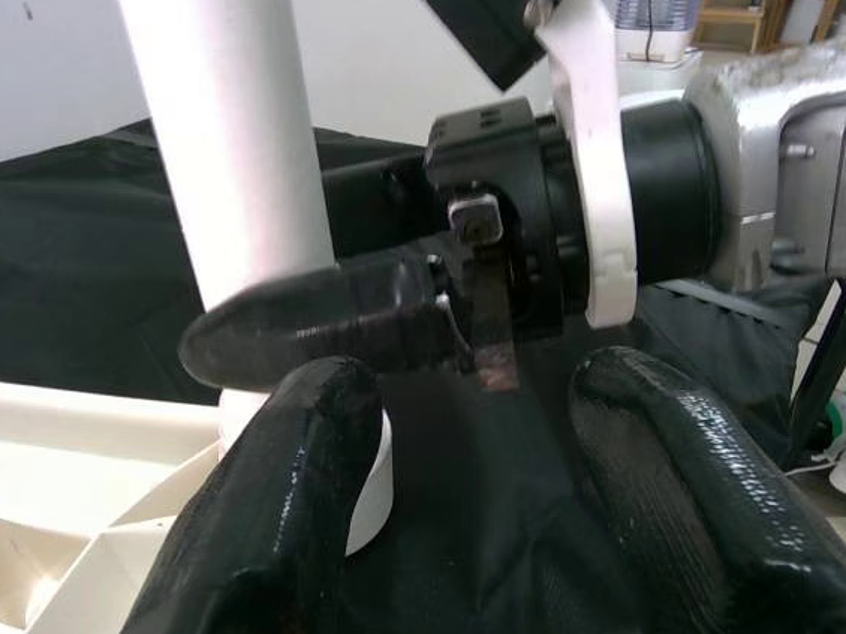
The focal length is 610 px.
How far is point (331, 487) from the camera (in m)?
0.073
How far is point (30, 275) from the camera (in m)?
0.344
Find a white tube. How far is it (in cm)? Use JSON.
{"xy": [214, 45], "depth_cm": 12.3}
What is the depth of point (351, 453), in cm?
8.4
